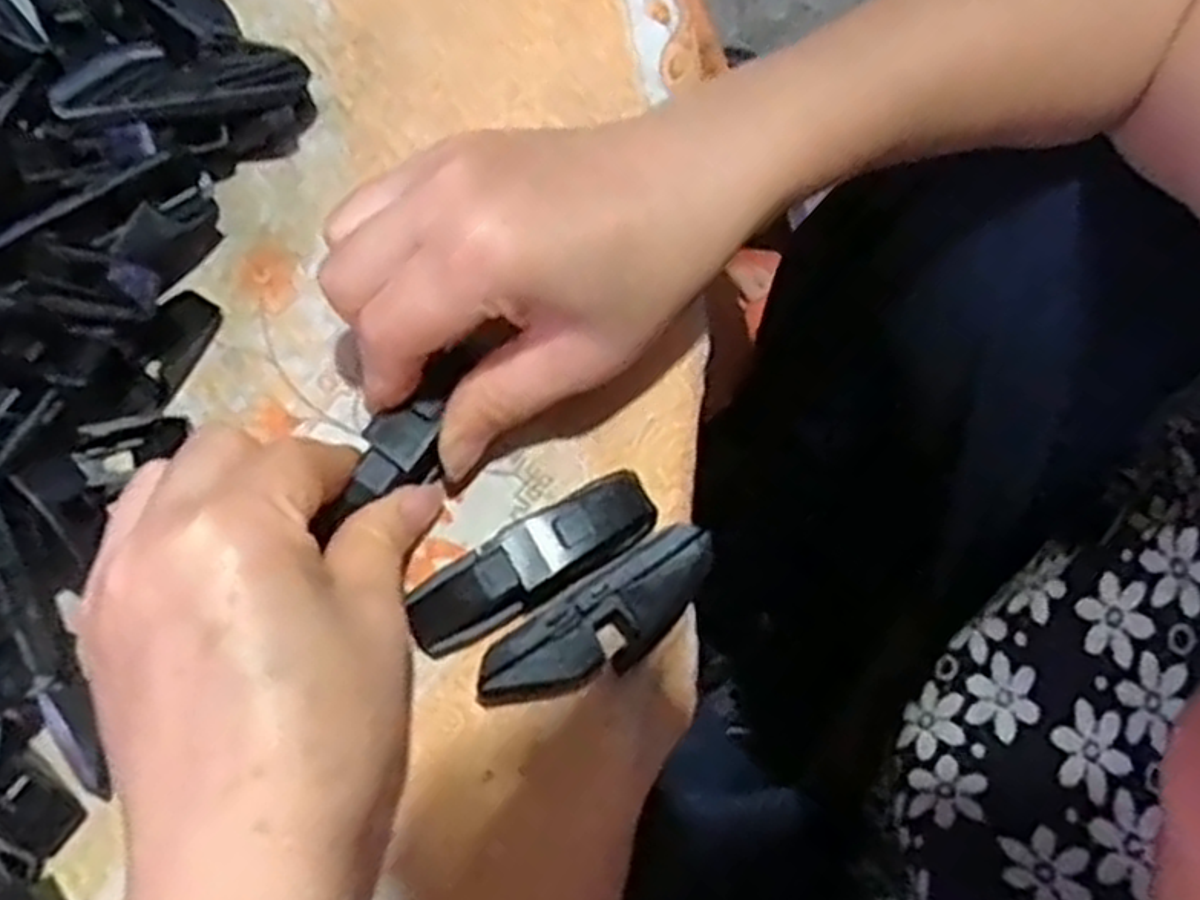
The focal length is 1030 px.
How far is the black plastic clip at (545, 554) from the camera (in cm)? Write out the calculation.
Edge pixels: (413, 638), (643, 489)
Physical size: about 7.7 cm
Size in the image = sqrt((643 - 413)^2 + (638 - 489)^2) = 274 px
Depth = focal length * physical size / size in the image = 1030 * 7.7 / 274 = 28.9 cm
